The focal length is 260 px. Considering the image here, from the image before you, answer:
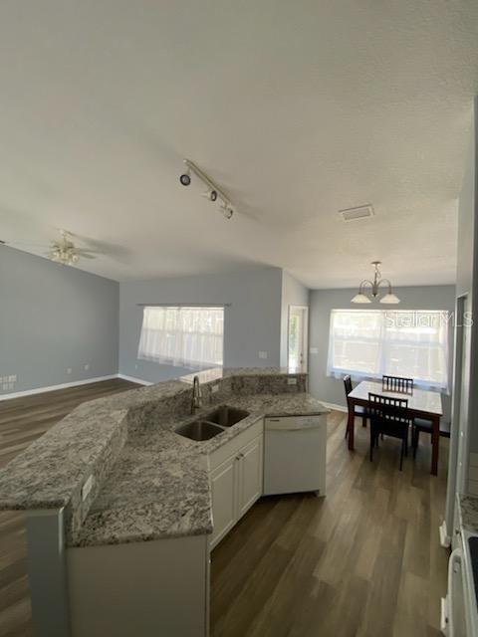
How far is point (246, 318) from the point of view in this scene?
4.71 m

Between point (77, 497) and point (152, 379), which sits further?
point (152, 379)

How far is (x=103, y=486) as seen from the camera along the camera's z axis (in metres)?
1.29

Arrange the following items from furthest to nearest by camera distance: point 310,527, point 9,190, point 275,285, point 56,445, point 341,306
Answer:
point 341,306
point 275,285
point 9,190
point 310,527
point 56,445

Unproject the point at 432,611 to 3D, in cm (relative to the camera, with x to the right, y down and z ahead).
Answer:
(116, 175, 157)

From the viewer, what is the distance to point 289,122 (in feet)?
5.00

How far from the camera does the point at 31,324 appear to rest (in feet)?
18.1

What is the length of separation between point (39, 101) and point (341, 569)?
3677 mm

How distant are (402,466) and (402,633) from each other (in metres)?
2.02

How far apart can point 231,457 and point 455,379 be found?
1720mm

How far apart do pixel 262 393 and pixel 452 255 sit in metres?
2.69

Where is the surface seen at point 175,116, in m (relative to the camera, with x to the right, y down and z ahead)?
(-0.38, -1.23, 1.60)

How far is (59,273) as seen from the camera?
593 centimetres

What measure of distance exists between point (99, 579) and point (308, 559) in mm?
1526

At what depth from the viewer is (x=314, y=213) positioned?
2430mm

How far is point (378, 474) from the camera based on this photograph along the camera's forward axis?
9.82 ft

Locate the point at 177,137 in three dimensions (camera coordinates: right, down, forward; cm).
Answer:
(-41, -122, 177)

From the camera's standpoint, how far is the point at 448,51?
1.06m

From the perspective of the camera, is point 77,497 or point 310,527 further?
point 310,527

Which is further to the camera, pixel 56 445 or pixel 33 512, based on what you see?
pixel 56 445

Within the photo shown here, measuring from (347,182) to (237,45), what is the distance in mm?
1142

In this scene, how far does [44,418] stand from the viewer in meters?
4.35

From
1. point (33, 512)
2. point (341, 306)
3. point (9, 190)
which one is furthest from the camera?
point (341, 306)
